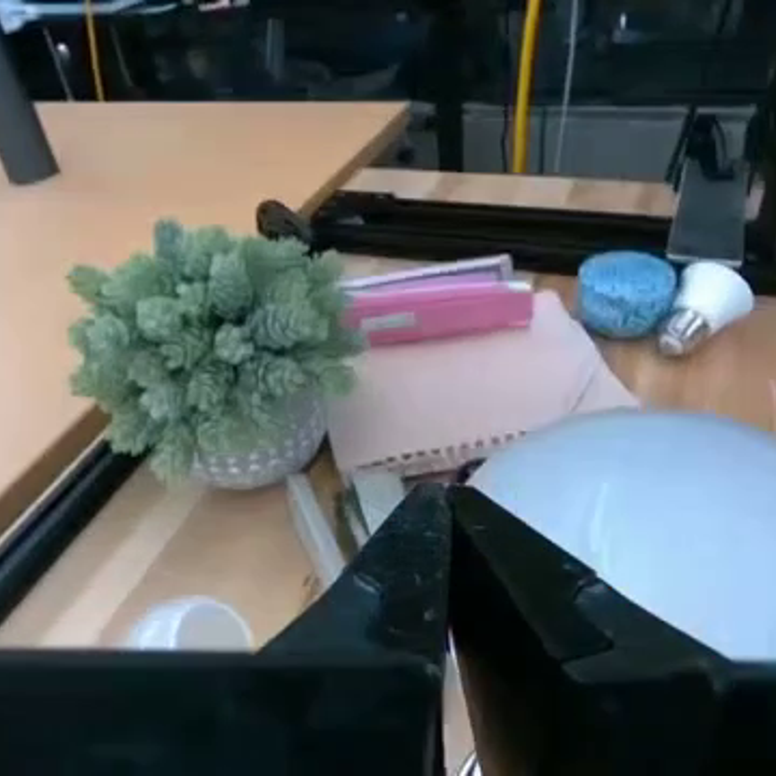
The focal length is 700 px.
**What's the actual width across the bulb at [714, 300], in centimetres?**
3.8 cm

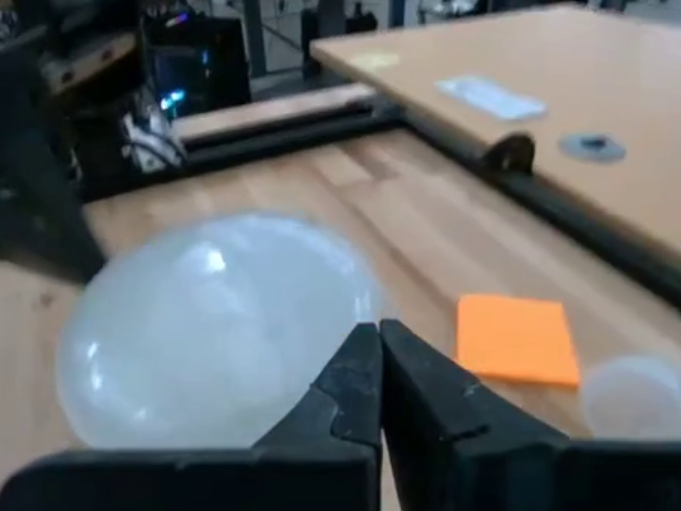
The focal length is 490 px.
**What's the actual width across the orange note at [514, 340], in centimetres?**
7.7 cm

